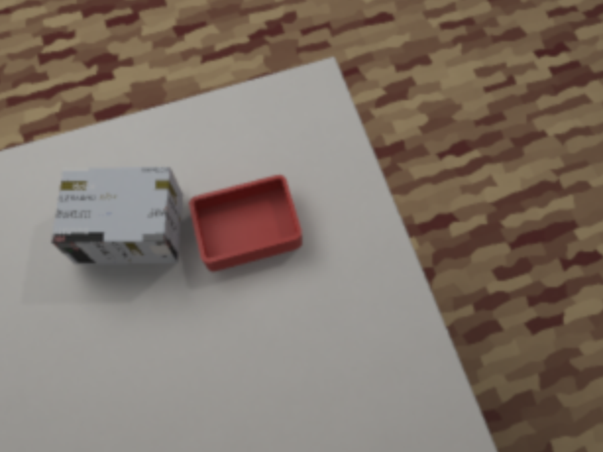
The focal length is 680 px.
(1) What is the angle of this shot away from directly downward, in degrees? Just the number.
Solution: 22
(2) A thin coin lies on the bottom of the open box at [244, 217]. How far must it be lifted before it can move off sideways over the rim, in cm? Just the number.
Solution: 3.4
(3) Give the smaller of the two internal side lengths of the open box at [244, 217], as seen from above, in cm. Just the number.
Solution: 8.7
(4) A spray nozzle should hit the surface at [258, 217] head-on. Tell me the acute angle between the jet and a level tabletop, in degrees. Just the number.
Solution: 90
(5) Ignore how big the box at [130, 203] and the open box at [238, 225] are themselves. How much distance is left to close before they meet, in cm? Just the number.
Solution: 1.8
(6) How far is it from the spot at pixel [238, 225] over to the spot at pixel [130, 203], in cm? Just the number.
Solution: 15.1
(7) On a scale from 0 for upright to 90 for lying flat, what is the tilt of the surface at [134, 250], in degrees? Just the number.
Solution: 1
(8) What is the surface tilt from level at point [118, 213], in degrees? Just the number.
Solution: 0
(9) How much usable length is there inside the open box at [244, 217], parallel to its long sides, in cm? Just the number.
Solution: 12.4
